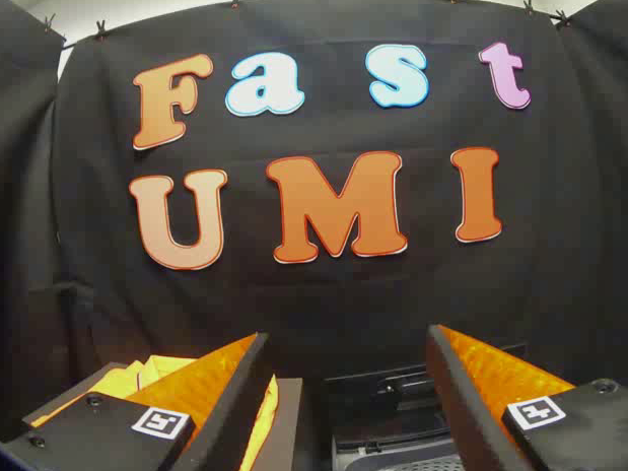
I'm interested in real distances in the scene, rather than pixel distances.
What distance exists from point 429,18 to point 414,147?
58.3 centimetres

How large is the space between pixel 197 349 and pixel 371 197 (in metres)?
0.771

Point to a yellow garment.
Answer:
(149,379)

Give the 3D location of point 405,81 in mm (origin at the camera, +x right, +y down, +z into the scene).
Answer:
(271, -531, 859)

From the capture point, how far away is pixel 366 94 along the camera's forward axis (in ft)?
2.848

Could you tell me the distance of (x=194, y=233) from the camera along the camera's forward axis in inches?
35.70

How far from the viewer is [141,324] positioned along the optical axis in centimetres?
94.4

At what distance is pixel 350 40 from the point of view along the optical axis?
0.855 m

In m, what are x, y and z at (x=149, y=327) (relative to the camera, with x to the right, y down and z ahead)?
(-0.546, 0.362, 0.944)

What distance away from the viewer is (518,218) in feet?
2.934

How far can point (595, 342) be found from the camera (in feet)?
3.074

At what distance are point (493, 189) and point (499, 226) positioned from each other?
0.136m

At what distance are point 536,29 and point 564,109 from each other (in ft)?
1.414

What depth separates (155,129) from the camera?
2.905 ft

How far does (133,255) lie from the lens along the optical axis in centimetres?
91.9

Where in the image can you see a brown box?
[281,460]
